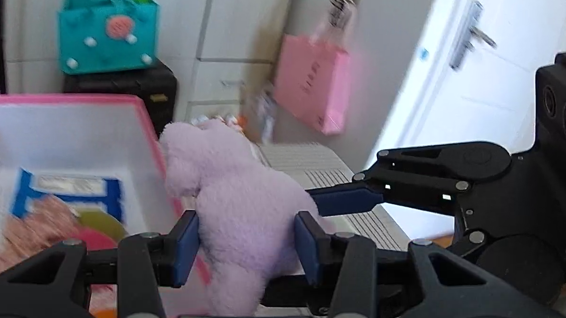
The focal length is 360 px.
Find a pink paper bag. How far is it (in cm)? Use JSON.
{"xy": [312, 85], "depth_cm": 109.9}
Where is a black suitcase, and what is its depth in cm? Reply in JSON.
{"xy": [156, 85], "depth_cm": 99.6}
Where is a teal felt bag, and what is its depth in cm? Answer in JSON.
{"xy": [108, 32], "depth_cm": 86.1}
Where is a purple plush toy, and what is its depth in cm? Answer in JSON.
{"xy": [248, 203], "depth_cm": 15.1}
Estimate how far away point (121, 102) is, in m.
0.38
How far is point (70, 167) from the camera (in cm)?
39.2
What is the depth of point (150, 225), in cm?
34.6
